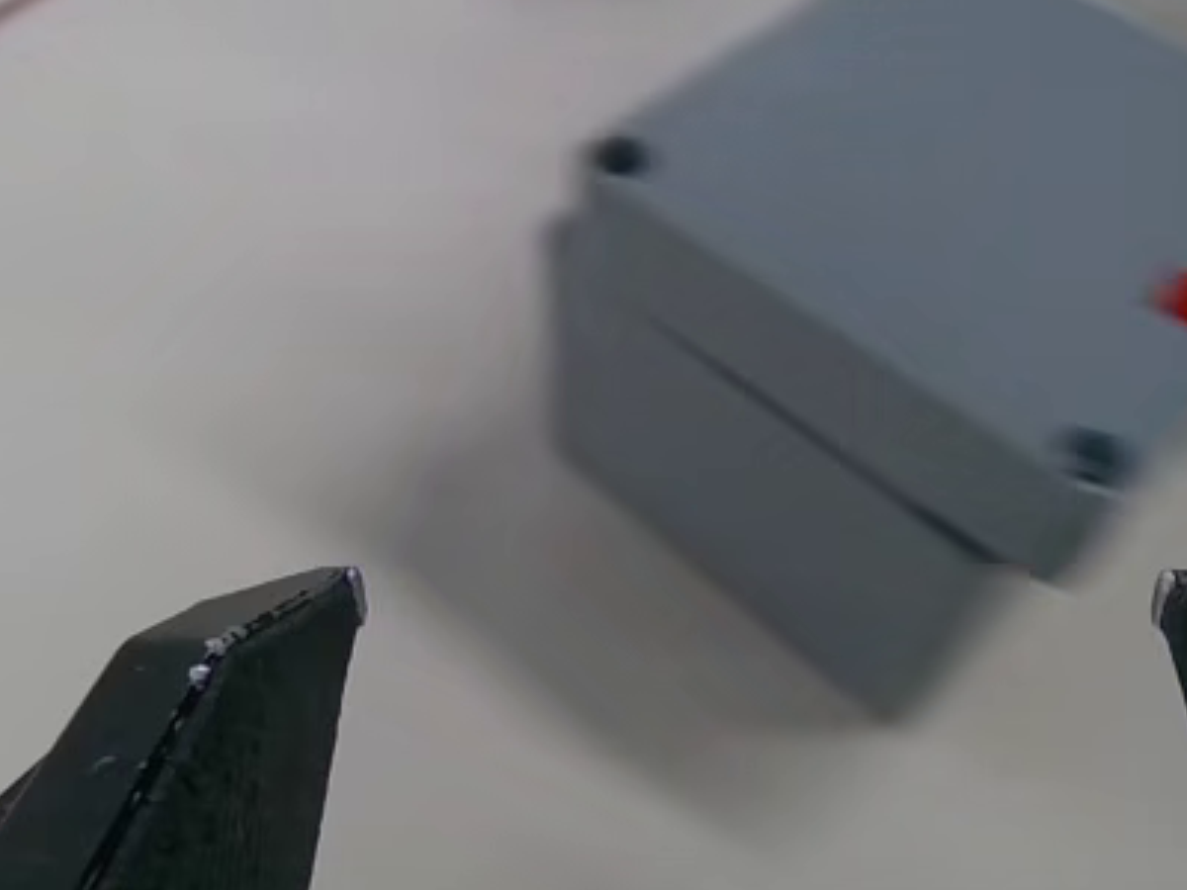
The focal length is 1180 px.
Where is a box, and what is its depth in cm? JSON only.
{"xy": [948, 399], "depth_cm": 12.2}
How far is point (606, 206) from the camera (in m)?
0.140
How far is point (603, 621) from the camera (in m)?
0.174
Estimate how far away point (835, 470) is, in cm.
14.0
